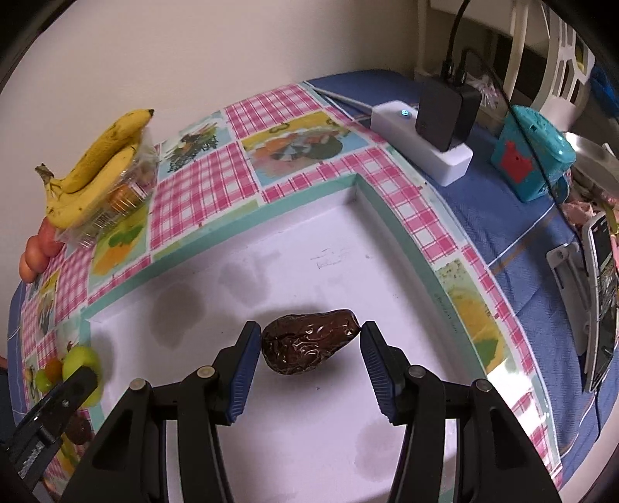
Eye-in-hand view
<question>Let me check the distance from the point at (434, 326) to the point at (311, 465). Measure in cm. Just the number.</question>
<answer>12</answer>
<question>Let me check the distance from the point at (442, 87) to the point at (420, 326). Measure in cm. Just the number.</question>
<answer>18</answer>
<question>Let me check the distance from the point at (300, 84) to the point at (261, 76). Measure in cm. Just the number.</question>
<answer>7</answer>
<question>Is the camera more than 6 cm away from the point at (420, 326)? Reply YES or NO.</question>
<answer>YES</answer>
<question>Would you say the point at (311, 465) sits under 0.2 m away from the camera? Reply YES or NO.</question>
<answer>YES</answer>
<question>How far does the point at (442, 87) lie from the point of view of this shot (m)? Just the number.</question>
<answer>0.12</answer>
